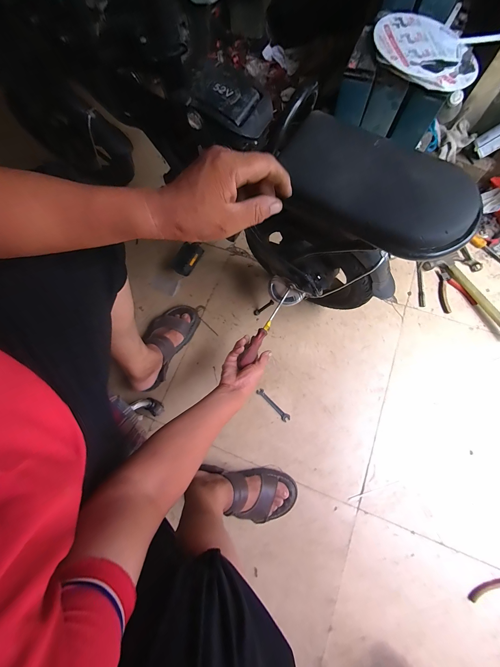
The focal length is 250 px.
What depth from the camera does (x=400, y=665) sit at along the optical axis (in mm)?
568

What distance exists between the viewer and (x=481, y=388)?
713mm

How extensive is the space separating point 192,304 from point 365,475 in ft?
2.296

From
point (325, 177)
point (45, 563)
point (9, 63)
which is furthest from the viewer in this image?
point (9, 63)

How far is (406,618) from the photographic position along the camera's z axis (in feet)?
1.958

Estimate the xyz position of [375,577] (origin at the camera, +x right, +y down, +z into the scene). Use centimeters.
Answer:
(30.4, 59.5, 61.3)

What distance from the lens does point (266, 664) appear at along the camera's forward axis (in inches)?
8.37

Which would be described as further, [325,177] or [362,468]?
[362,468]

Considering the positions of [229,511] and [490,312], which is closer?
[229,511]

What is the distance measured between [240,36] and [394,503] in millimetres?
1766

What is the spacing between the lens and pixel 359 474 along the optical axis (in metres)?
0.670

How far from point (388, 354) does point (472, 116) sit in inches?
30.18

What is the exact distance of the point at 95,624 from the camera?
0.598 ft

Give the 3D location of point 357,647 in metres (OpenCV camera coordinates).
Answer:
(0.249, 0.726, 0.580)

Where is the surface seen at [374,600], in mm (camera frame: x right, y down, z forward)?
(299, 640, 603)

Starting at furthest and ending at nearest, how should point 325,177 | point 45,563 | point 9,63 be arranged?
point 9,63
point 325,177
point 45,563

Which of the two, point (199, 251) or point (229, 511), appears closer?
point (229, 511)

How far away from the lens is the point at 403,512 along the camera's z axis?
2.104 ft

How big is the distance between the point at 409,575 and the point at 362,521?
0.465 ft

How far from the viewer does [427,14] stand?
65.4 centimetres

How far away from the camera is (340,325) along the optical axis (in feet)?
2.599

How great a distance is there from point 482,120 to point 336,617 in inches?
55.62

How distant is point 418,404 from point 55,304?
87.3cm
